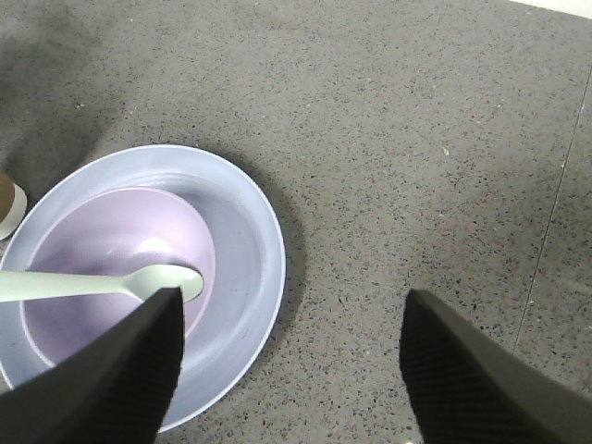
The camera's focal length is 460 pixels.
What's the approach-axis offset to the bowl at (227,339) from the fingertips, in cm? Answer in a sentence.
Depth-wise, along the approach, the bowl at (227,339) lies in front of the fingers by 17.4 cm.

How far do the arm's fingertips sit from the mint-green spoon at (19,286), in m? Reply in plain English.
Straight-line range from the fingertips to the mint-green spoon at (19,286): 0.259 m.

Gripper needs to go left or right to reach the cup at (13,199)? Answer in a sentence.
Relative to the gripper, the cup at (13,199) is on the left.

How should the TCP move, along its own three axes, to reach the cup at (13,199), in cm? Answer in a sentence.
Move the gripper 24.1 cm to the left, 6.4 cm down and 27.6 cm forward.

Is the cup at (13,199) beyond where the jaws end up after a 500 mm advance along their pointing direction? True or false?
False.

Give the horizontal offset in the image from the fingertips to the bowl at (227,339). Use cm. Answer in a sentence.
The horizontal offset in the image from the tool tip to the bowl at (227,339) is 4.8 cm to the left.

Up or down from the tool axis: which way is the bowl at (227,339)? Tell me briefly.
It's down.

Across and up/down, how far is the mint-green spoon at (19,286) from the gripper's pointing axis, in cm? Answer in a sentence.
Move the gripper 18.0 cm to the left and 8.5 cm down.

